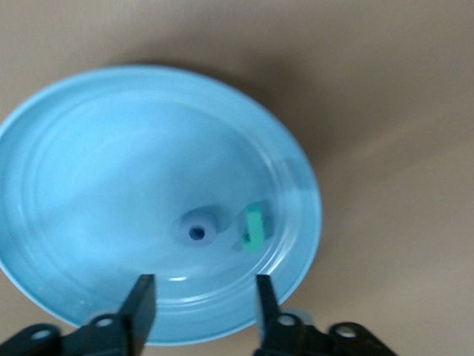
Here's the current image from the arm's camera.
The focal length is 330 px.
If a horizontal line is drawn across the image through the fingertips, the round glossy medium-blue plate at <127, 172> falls above it.
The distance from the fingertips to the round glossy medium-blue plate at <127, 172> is 8cm.
